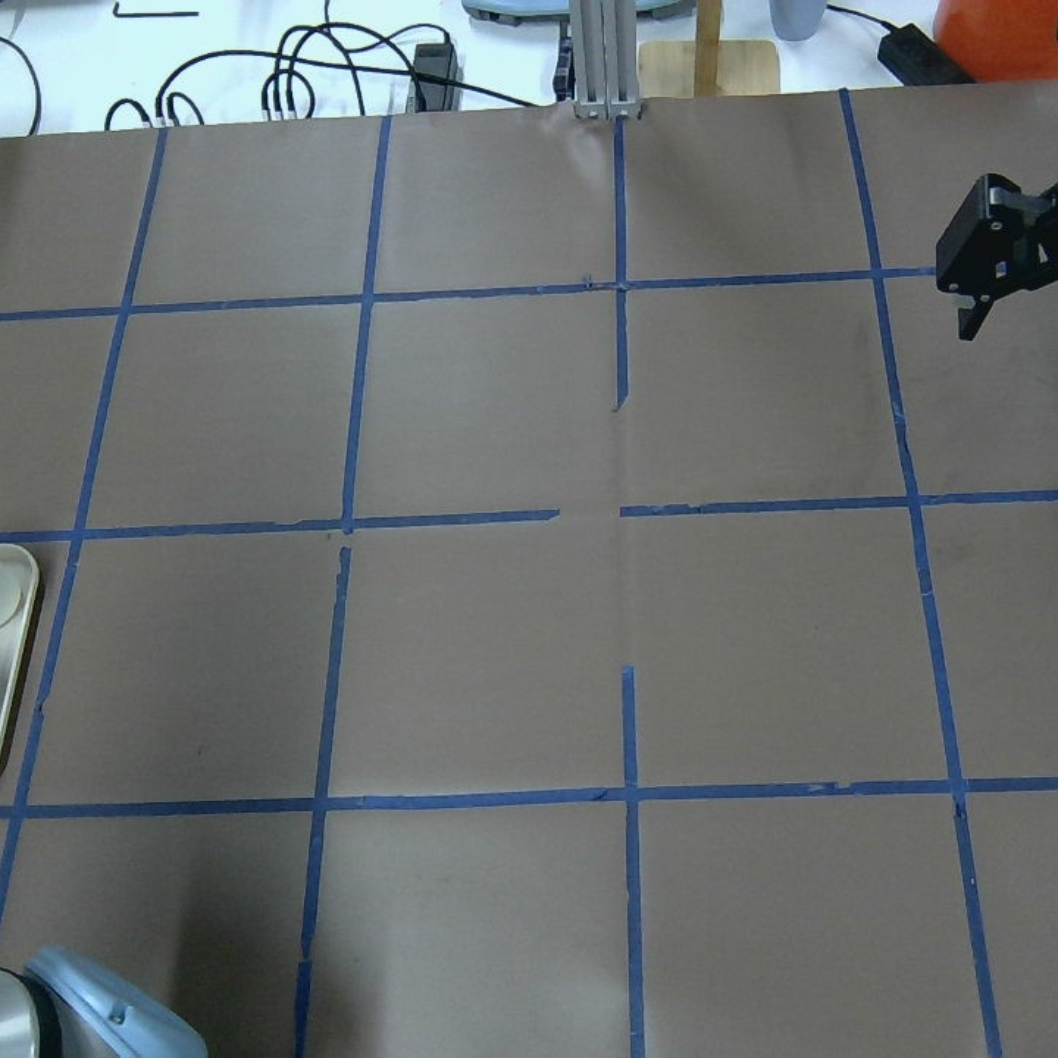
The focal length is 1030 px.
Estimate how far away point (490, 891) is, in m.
0.764
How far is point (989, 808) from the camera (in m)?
0.767
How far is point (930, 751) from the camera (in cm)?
78.7
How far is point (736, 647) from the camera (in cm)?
82.7
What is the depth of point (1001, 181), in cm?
48.1
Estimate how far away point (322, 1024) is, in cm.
73.0
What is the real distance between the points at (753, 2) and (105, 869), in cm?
114.1
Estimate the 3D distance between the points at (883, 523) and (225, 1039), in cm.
64.0
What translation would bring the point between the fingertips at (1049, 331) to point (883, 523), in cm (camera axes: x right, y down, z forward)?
-1.0, 10.5, 29.8
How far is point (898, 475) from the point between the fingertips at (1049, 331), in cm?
32.1
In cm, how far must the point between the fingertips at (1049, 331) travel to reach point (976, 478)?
32.3
